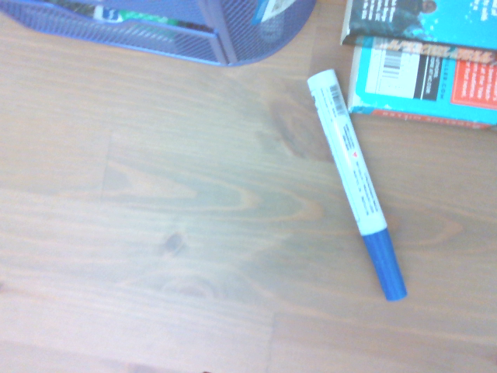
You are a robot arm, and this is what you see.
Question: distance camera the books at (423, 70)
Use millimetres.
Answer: 258 mm

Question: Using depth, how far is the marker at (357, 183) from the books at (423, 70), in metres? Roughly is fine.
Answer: 0.07 m

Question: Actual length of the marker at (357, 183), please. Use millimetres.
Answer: 139 mm

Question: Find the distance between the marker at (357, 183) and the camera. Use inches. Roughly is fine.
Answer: 11 in

